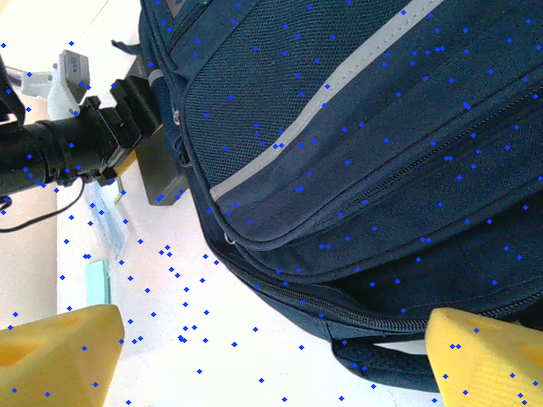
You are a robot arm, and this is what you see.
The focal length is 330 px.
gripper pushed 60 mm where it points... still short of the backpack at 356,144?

Yes.

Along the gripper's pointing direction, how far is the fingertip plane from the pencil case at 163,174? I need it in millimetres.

278 mm.

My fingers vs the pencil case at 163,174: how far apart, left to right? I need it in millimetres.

Left by 124 mm.

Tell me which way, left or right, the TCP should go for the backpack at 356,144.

Right.

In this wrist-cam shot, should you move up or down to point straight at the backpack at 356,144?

Up.

